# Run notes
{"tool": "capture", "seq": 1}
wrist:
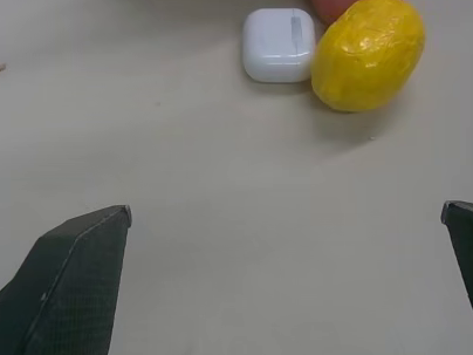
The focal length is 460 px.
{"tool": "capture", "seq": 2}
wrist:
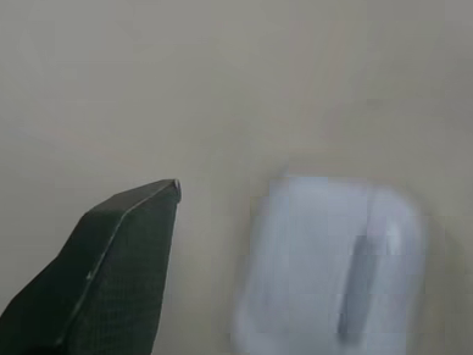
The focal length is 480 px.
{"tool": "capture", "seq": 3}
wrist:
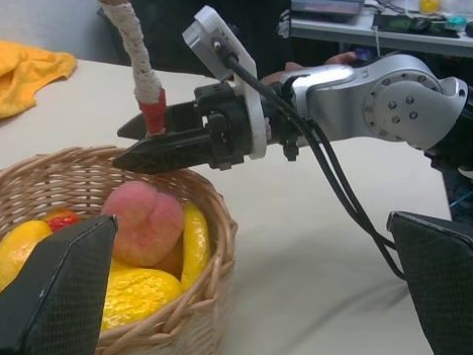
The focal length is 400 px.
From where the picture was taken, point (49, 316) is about sixty millimetres away.
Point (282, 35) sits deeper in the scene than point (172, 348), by seven hundred seventy-six millimetres.
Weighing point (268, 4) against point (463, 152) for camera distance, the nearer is point (463, 152).
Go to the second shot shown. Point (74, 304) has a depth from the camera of sixty-one millimetres.
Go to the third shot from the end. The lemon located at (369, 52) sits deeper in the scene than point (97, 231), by one hundred fifty-three millimetres.
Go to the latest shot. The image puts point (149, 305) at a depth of two hundred forty-seven millimetres.
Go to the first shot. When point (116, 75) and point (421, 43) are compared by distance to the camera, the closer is point (421, 43).
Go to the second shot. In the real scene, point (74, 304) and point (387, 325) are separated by sixty-four millimetres, point to point.
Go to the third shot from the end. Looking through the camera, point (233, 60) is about two hundred ninety-three millimetres away.
